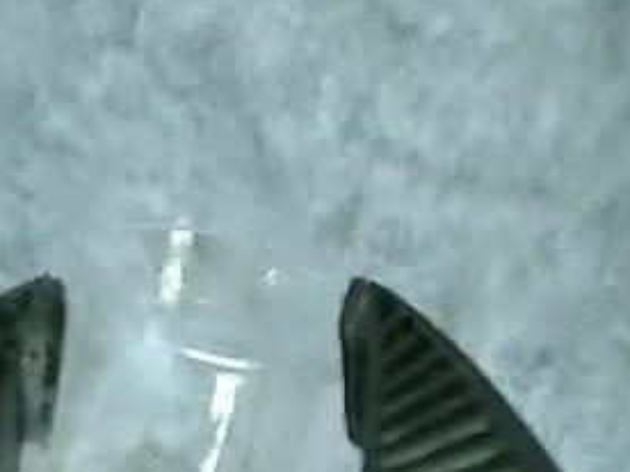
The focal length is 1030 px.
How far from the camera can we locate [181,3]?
0.14m

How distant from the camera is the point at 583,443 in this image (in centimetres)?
18.5

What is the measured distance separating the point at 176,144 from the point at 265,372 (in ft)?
0.14

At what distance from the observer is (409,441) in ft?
0.34

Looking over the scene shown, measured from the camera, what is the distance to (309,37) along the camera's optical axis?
15.0 cm

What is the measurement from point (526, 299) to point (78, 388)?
2.87 inches

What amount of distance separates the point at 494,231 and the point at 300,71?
0.136ft

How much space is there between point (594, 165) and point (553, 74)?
0.055ft

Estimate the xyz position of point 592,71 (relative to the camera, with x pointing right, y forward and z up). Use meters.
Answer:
(0.042, 0.161, 0.025)

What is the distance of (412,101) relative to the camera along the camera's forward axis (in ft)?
0.52

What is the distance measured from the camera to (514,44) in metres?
0.16

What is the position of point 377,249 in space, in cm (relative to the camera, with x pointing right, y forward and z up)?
(1.0, 16.5, -0.2)

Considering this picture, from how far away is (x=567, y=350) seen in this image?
0.584ft

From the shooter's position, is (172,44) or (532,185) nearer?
(172,44)

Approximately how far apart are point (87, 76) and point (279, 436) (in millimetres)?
68

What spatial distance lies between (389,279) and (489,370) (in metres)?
0.02

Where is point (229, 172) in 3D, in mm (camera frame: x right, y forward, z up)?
(-13, 155, 10)

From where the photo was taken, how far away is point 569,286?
174 mm

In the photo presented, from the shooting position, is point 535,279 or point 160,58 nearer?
point 160,58

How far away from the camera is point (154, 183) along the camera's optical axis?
153 mm
